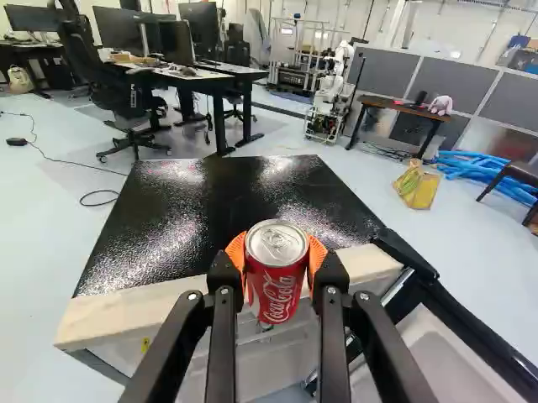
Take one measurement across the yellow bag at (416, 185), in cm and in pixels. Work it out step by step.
Actual size ≈ 35.2 cm
Edges: (403, 175), (433, 198)
Size in pixels = √((433 - 403)² + (198 - 175)²) = 38 px
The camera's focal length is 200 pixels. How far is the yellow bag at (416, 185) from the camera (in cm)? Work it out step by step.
Depth = focal length × actual size / size in pixels = 200 × 35.2 / 38 = 185.3 cm
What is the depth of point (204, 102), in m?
3.896
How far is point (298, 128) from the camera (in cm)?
332.5
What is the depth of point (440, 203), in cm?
200.9
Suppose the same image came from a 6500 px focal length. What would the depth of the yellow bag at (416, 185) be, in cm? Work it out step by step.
Depth = focal length × actual size / size in pixels = 6500 × 35.2 / 38 = 6021.1 cm
